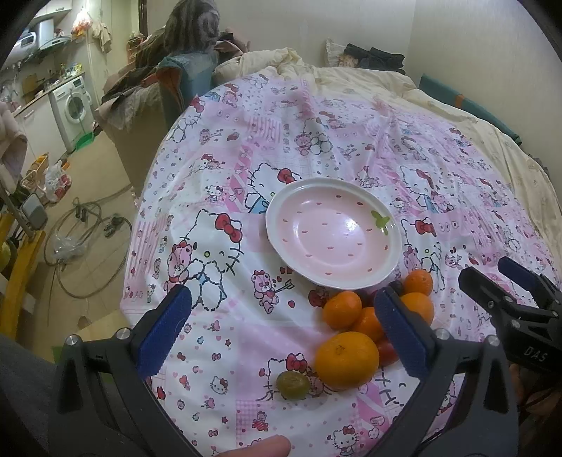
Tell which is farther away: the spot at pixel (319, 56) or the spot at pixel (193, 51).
the spot at pixel (319, 56)
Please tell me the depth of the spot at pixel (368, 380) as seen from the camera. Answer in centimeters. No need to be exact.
15 cm
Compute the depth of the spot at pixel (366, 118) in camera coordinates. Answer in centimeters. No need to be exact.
53 cm
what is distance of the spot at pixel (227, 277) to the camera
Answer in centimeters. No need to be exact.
24 cm
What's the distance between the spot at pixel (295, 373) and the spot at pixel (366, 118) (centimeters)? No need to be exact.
62 cm
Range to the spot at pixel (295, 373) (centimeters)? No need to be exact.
17 cm
